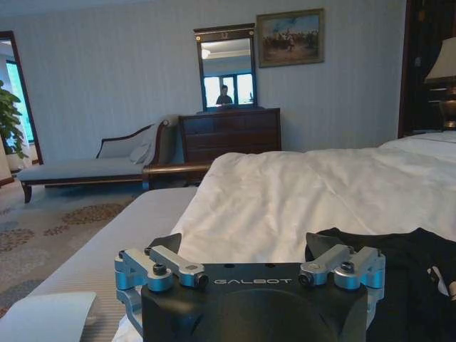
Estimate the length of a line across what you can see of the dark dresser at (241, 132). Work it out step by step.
Real size ≈ 113.3 cm
Edge pixels: (182, 140), (280, 128)
Size in the image = √((280 − 182)² + (140 − 128)²) = 99 px
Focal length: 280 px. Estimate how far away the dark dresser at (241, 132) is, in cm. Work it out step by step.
Distance = focal length × real size ÷ size in the image = 280 × 113.3 ÷ 99 = 320.4 cm
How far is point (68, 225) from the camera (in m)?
2.528
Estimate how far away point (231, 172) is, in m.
1.360
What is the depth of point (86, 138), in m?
3.832
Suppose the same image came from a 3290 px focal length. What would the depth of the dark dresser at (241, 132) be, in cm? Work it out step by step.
Distance = focal length × real size ÷ size in the image = 3290 × 113.3 ÷ 99 = 3765.2 cm
